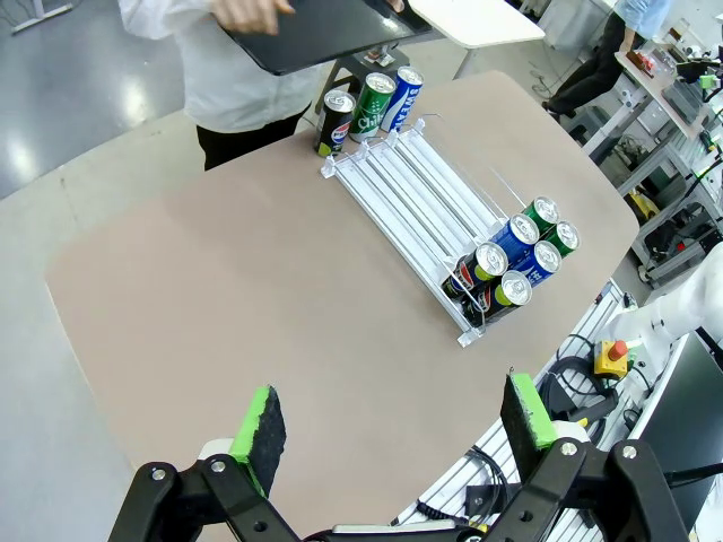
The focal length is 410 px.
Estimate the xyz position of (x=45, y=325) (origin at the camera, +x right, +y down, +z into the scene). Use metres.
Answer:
(-1.175, 0.188, 1.201)

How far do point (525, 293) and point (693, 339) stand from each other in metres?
0.83

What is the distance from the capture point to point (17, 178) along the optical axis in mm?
1356

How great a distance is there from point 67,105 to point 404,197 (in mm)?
1947

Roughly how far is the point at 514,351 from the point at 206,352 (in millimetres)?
484

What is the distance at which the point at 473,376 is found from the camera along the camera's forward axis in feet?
2.00

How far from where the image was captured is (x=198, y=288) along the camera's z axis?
1.804ft

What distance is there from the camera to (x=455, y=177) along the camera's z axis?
762 millimetres

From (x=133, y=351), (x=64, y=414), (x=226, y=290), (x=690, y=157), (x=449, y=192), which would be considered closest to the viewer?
(x=133, y=351)

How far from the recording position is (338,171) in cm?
69.0

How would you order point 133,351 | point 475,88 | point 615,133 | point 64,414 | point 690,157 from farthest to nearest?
point 615,133 > point 690,157 > point 64,414 > point 475,88 > point 133,351

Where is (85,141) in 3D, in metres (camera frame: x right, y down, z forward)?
(-1.280, -0.622, 1.531)

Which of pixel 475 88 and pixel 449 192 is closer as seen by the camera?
pixel 449 192

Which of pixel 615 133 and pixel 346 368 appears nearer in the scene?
pixel 346 368

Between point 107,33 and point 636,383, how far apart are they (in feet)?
9.97

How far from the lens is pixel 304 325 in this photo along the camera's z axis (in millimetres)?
571

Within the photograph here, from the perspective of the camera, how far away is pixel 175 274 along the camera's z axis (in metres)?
0.55

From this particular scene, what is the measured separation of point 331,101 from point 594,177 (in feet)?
2.40

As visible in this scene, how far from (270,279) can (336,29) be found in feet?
1.42

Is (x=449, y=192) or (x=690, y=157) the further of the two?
(x=690, y=157)

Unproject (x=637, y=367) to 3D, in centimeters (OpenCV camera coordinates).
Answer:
(69.0, 23.0, 83.9)

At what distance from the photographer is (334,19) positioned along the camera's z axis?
2.016 feet

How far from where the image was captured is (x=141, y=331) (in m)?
0.50
